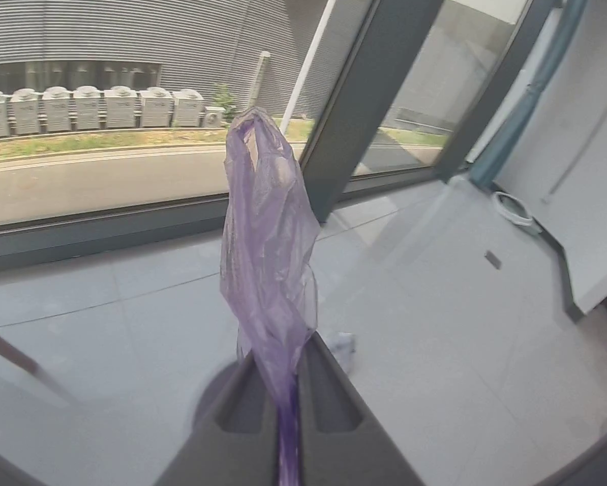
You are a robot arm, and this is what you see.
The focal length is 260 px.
From where this photo was taken, how far away is the spot at pixel (x=365, y=328)?
=> ~0.732 meters
From where this photo was taken, how far away is the spot at pixel (x=338, y=7)?
=> ~0.492 meters
From where this photo was taken, how far away is the spot at pixel (x=424, y=361)?
=> ~0.729 meters
From where this photo was taken, how far away is the spot at pixel (x=314, y=150)?
=> ~0.833 meters
From where this photo was taken, how far away is the spot at pixel (x=404, y=410)?
=> ~0.606 meters
